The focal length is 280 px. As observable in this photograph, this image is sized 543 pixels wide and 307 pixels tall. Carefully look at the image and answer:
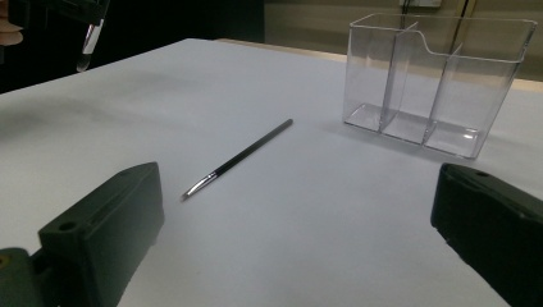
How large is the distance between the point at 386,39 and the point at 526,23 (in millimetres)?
103

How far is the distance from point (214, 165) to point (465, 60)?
220 mm

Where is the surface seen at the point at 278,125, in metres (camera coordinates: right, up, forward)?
(0.009, 0.030, 0.311)

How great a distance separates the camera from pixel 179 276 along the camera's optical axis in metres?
0.173

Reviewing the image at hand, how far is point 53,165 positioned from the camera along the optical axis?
0.919 ft

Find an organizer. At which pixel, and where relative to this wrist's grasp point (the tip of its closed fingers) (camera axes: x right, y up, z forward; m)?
(436, 79), offset (0.125, 0.066, 0.112)

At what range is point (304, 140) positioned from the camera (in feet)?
0.929

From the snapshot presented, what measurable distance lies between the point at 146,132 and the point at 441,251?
30.2 cm

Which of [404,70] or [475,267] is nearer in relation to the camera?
[475,267]

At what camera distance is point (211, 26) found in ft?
3.678

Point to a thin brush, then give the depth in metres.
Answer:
(240,156), 0.264 metres

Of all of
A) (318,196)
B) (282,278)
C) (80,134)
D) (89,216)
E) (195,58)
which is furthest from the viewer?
(195,58)

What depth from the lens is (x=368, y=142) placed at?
0.890 feet

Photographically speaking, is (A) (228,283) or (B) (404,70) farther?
(B) (404,70)

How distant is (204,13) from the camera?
1068mm

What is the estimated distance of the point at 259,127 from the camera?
12.25 inches

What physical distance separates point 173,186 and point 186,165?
0.092 feet

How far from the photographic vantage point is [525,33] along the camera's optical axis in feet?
0.709

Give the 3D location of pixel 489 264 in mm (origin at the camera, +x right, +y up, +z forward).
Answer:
(56, -29, 71)
